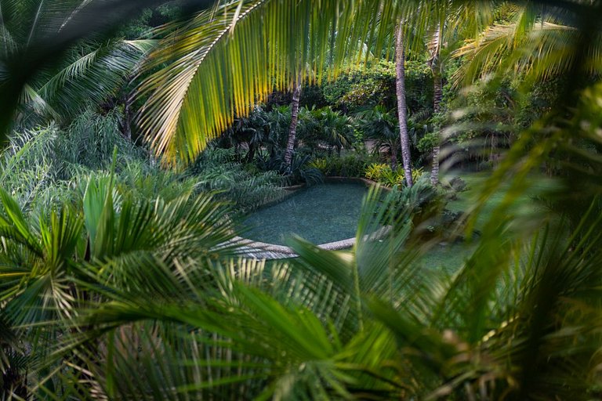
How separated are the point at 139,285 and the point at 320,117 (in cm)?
1235

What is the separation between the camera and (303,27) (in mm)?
2254

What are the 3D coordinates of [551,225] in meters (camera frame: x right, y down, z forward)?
(0.55, 0.05, 1.19)

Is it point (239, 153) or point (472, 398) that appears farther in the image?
point (239, 153)

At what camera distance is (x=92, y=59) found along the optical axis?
7555mm

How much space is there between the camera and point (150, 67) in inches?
90.0

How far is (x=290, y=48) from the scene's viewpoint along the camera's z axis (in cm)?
230

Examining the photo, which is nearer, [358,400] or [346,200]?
[358,400]

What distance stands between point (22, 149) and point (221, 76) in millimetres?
2052

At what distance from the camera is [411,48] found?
10.9ft

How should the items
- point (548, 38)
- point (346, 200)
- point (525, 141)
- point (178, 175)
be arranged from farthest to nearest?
point (346, 200), point (178, 175), point (548, 38), point (525, 141)

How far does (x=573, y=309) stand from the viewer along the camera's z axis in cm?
109

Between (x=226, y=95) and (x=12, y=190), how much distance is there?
3.04 m

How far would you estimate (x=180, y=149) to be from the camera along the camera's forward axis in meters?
2.53

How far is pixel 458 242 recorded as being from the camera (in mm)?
7367

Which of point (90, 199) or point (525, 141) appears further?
point (90, 199)

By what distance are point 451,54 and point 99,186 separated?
4.82m

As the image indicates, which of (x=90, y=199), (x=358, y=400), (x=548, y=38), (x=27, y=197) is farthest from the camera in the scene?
(x=27, y=197)

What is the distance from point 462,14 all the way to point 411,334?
3.04m

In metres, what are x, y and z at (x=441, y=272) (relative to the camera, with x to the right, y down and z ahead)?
(0.40, 0.20, 1.55)

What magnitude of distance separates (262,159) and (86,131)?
5076mm

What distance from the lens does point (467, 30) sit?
397 centimetres

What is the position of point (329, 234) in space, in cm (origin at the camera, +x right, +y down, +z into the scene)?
(45, 54, 858)
